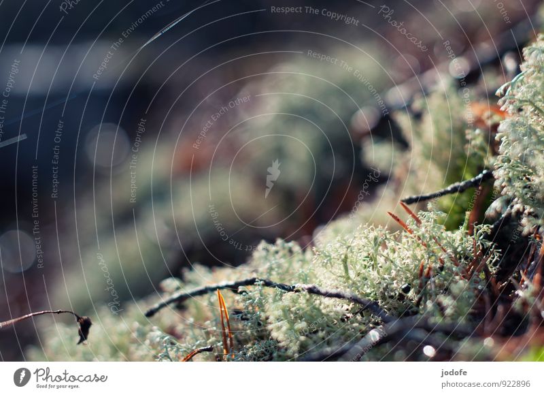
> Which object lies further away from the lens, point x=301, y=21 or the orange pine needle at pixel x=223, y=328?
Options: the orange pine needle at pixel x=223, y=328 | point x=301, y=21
point x=301, y=21
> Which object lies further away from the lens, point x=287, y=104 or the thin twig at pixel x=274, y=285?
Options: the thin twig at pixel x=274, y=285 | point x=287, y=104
point x=287, y=104
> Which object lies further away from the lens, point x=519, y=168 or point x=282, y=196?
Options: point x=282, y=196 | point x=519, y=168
point x=282, y=196
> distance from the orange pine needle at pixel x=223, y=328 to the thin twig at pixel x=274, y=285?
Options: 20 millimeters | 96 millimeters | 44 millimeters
44 millimeters
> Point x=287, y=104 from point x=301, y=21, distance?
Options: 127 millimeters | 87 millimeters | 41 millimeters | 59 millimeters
87 millimeters
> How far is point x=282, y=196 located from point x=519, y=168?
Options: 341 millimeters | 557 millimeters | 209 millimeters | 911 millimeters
209 millimeters
